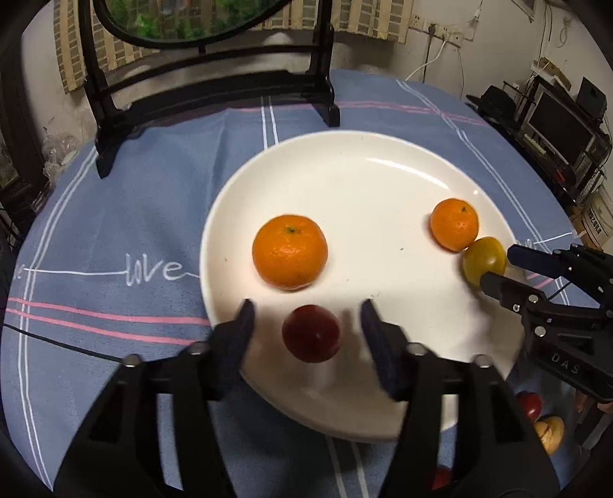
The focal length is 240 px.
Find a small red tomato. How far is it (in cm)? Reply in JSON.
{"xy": [311, 331], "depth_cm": 11.0}
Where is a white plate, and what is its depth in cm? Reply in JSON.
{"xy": [371, 189], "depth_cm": 20.6}
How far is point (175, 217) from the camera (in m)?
0.179
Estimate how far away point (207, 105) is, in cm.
30.7
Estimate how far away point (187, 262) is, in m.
0.155
